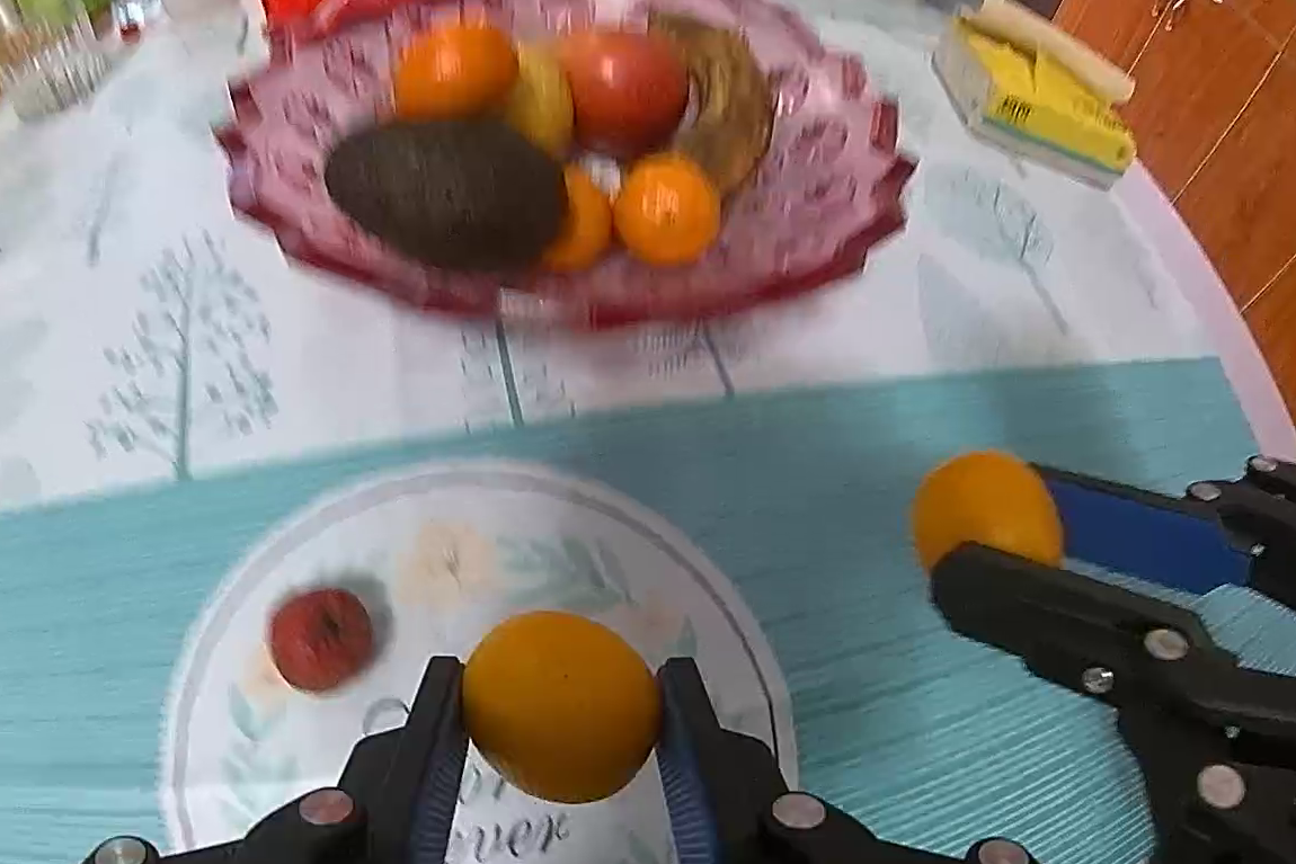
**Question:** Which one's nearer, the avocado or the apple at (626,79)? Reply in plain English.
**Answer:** Pretty sure it's the avocado.

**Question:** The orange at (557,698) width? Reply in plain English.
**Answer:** Maybe 0.033 m.

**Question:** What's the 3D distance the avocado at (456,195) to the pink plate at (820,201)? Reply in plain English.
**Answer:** Around 0.144 m.

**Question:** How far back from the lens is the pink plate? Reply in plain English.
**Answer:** About 0.238 m.

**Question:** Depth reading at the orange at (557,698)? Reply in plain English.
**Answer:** Maybe 0.104 m.

